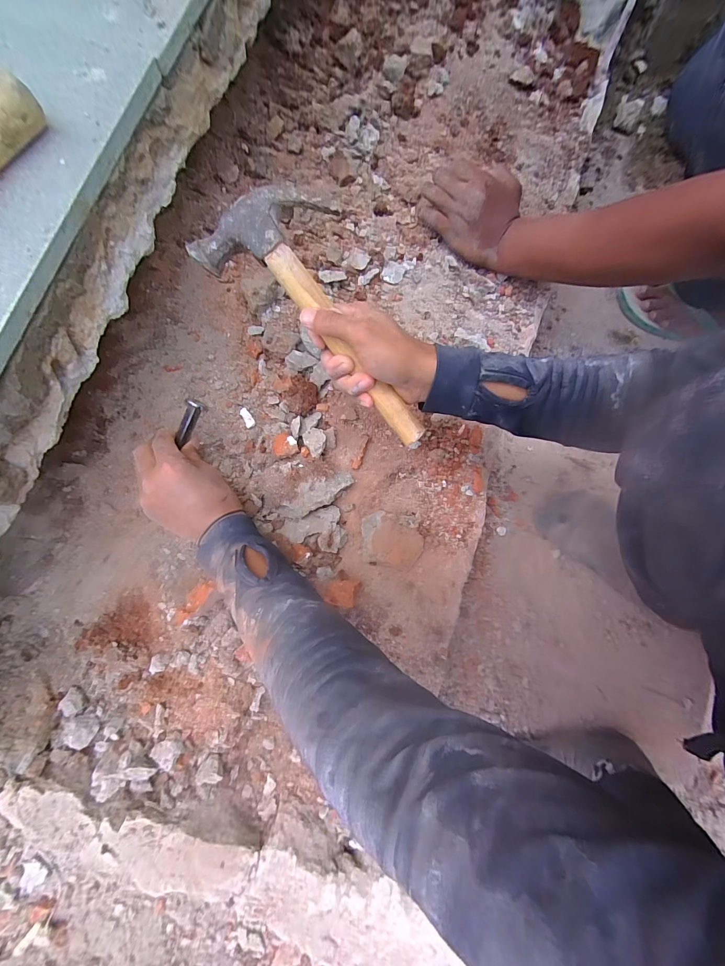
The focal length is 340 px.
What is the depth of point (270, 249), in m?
0.280
